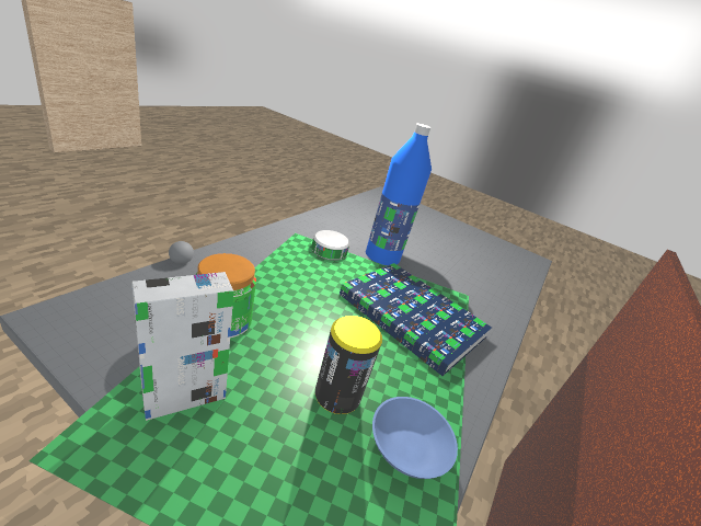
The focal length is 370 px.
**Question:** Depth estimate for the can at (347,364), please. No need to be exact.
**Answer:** Roughly 442 mm

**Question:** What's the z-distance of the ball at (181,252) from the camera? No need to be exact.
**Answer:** Roughly 670 mm

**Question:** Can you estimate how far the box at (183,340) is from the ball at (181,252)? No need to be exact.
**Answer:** Roughly 324 mm

